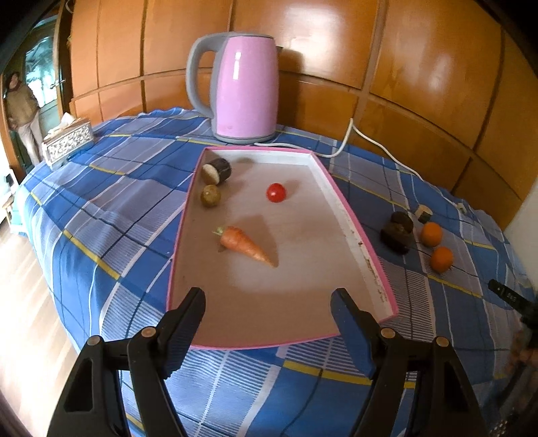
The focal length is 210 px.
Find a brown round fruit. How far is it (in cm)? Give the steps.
Position in the image: (210, 196)
Edges: (210, 184), (210, 207)
Apparent span = 207 - 184 = 23 px
True span ≈ 2.8 cm
Distance from the camera = focal length * true span / apparent span = 210 * 2.8 / 23 = 25.6 cm
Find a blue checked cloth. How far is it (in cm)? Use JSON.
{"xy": [101, 219], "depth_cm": 21.9}
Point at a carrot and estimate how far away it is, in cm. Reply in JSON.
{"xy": [234, 238], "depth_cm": 20.2}
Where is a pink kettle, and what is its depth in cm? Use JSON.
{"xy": [243, 91], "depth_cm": 32.6}
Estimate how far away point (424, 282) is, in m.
0.218
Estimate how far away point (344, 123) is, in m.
0.478
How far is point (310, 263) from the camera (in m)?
0.213
